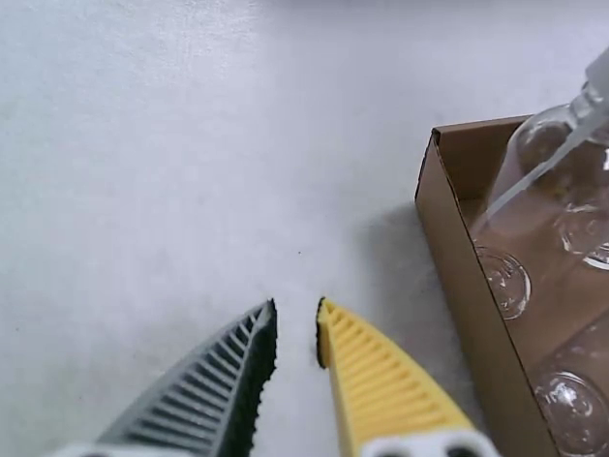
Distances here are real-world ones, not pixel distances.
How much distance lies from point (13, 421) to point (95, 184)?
0.398 feet

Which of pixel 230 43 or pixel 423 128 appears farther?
pixel 230 43

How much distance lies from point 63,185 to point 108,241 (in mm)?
50

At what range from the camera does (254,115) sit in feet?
0.876

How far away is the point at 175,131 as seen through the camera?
262mm

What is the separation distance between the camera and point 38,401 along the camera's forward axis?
0.179 m

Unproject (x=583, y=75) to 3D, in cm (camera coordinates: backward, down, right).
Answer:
(-27.9, -9.8, 17.8)

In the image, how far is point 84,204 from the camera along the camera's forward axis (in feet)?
0.766

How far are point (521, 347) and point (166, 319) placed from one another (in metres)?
0.155

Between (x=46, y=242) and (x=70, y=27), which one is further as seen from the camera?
(x=70, y=27)

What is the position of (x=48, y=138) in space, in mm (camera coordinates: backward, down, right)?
(-260, -53, -151)

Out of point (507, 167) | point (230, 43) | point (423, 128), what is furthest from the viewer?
point (230, 43)

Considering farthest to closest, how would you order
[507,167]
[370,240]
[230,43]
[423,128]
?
[230,43] → [423,128] → [370,240] → [507,167]

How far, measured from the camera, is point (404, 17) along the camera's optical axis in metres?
0.317

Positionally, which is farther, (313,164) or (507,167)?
(313,164)

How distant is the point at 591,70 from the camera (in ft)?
0.383

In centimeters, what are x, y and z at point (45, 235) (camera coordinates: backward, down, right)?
(-22.3, 0.4, -13.1)

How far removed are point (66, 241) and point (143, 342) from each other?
0.072 m

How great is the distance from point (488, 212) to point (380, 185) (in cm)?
8.2

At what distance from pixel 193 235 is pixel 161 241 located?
0.63 inches

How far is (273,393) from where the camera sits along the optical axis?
0.179m

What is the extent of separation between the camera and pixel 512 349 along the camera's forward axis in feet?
0.465

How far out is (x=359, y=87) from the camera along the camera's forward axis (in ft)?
0.911
